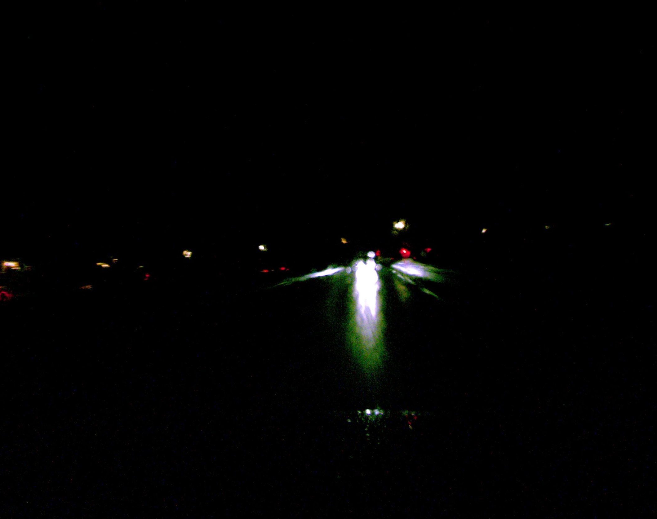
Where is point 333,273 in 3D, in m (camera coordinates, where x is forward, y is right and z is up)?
(28.74, 0.60, -1.49)

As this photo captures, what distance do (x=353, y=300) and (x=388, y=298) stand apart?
1708 mm

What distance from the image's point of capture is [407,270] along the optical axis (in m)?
23.3

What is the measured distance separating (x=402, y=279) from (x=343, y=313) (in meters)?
14.5

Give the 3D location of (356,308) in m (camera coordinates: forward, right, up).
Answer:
(10.09, 1.05, -1.73)

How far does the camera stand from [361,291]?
15.1 m

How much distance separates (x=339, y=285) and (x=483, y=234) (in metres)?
74.6

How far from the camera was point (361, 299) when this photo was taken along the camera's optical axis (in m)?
12.2

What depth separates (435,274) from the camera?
1257 cm

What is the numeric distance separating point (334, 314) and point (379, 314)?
1.43 m

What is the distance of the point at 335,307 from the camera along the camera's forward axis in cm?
1016

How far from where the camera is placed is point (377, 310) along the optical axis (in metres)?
9.48

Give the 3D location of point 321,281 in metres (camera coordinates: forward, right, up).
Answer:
(22.62, -0.41, -1.80)

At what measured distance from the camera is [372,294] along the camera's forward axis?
43.9ft

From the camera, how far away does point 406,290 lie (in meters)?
15.1

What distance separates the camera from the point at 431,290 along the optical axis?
13160mm

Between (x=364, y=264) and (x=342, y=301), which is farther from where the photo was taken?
(x=364, y=264)

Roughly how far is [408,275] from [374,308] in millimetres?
14518

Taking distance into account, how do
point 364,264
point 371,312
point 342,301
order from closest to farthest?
1. point 371,312
2. point 342,301
3. point 364,264

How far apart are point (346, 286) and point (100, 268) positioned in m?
59.2

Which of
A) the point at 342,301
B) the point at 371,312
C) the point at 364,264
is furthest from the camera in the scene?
the point at 364,264

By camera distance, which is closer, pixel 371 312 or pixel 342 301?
pixel 371 312
